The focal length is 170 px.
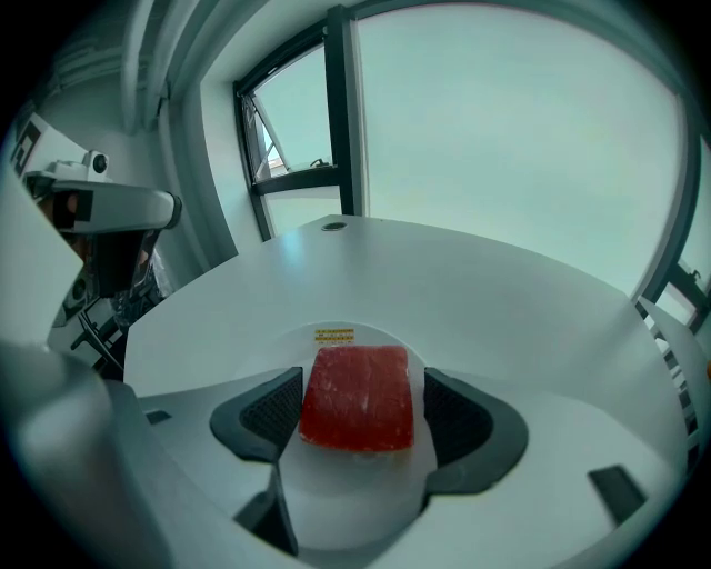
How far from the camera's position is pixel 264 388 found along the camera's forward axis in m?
0.060

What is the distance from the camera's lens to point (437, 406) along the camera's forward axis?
0.068 meters

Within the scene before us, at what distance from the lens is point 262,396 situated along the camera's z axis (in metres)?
0.053

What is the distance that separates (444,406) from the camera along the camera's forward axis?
62 millimetres

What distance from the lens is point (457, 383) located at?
6.3 centimetres

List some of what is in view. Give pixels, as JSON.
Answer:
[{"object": "plate", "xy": [291, 341]}]

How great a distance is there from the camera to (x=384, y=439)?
0.206 ft
